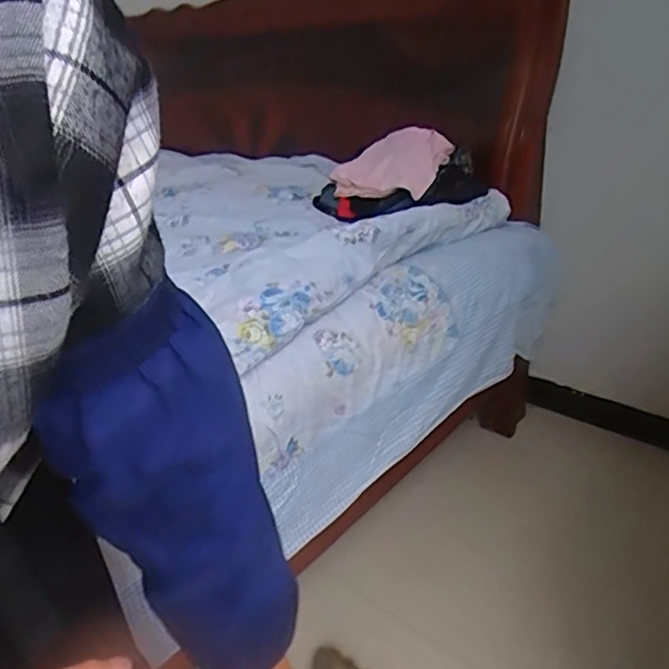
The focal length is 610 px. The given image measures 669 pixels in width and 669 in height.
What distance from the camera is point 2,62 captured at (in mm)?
180

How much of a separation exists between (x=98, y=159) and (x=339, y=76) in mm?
1660

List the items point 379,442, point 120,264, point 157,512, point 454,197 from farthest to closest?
point 454,197, point 379,442, point 157,512, point 120,264

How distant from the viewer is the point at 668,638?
1090mm

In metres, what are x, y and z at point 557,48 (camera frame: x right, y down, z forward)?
(0.462, -0.592, 1.267)

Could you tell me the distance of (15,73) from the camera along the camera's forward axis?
0.182 m

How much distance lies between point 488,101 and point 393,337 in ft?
2.188

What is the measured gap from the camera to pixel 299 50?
1.799m

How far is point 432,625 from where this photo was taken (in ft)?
3.743

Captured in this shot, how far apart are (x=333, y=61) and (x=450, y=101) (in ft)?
1.511

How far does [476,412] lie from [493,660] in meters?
0.700

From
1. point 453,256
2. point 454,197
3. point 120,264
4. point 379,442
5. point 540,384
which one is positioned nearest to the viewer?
point 120,264

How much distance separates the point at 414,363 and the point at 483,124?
25.20 inches

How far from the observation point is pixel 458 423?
5.497 ft

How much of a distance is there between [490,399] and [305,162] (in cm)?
82.9

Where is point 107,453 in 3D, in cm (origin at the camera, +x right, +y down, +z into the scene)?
(-10.9, 5.8, 29.5)

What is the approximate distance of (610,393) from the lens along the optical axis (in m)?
1.761

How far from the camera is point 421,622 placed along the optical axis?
114.6 cm

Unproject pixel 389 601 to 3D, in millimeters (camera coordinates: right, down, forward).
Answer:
(105, 512, 1176)

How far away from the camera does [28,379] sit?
216 millimetres

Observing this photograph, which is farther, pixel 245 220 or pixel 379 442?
pixel 245 220

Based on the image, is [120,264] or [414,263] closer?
[120,264]

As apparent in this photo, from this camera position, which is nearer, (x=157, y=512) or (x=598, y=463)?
(x=157, y=512)
